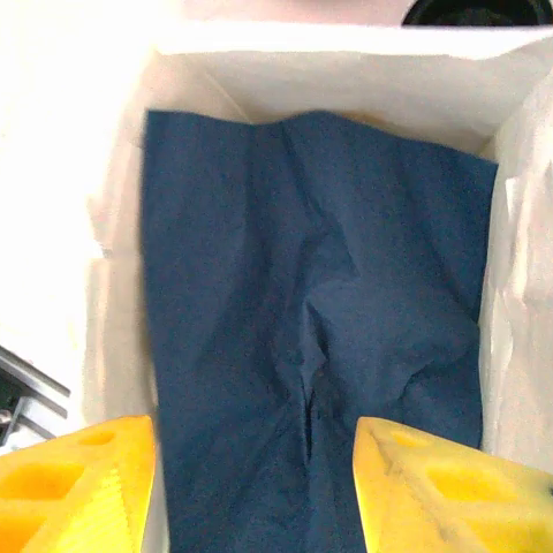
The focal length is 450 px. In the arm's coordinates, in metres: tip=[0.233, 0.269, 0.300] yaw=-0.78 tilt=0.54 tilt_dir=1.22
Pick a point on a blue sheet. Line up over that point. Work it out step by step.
Blue sheet: pixel (319, 300)
Spot straight below the gripper: (307, 363)
Error right in the image ≈ 0.004 m
Error up in the image ≈ 0.025 m
Image right, in the arm's axes = (cos(yaw), sin(yaw)) = (cos(-0.78), sin(-0.78)) = (0.711, -0.703)
Image up, in the arm's axes = (-sin(yaw), cos(yaw)) = (0.703, 0.711)
Move = error right × image right + error up × image up = 0.004 × (0.711, -0.703) + 0.025 × (0.703, 0.711) = (0.020, 0.015) m
Goal = tip + move = (0.233, 0.269) + (0.020, 0.015) = (0.253, 0.284) m
Distance to move = √(0.020² + 0.015²) = 0.025 m
Lined up to begin with (within 0.02 m)? 0.025 ≥ 0.02, so no
